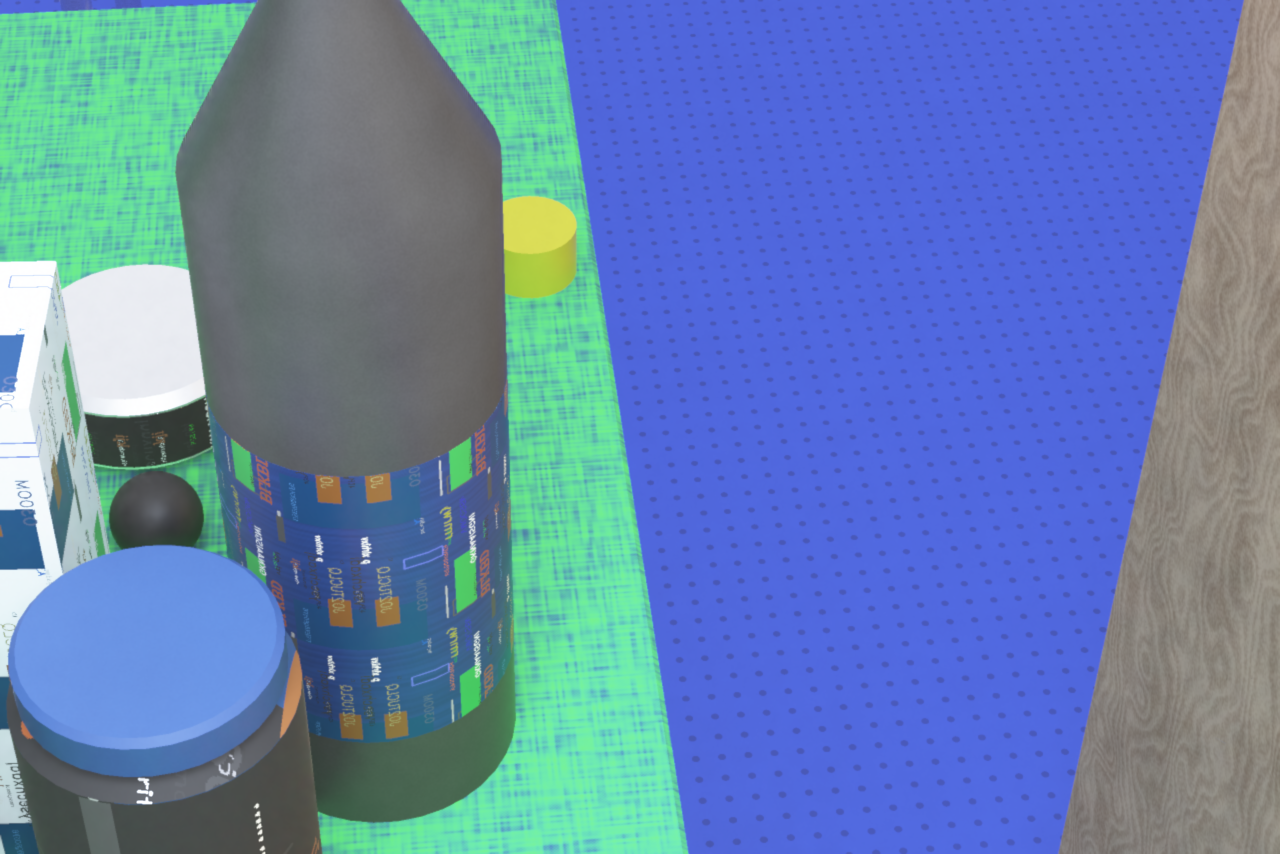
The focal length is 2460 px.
- Roughly how much farther back than the spot at (x=6, y=757) is the spot at (x=910, y=256) in cm? Answer in a sentence.
- In this image, the spot at (x=910, y=256) is behind the spot at (x=6, y=757) by roughly 176.5 cm.
- What's the camera's distance to the spot at (x=286, y=689) in cm? Answer in a sentence.
- From the lens, the spot at (x=286, y=689) is about 65.6 cm away.
- Say the depth of the cylinder at pixel (x=538, y=246). In cm, please. Answer in a sentence.
- Looking through the camera, the cylinder at pixel (x=538, y=246) is about 97.4 cm away.
- depth check: the ball at pixel (x=156, y=512) beyond the jar at pixel (x=161, y=711)? (Y/N)
- Y.
- In terms of distance from the camera, by what margin does the spot at (x=598, y=216) exceed the spot at (x=27, y=505) in cm? Answer in a sentence.
- Behind the spot at (x=27, y=505), at a greater camera distance, sits the spot at (x=598, y=216), by 187.5 cm.
- Give the depth of the spot at (x=212, y=314) relative to the camera. In cm, please. Answer in a sentence.
- Seen from the camera, the spot at (x=212, y=314) lies at a depth of 66.8 cm.
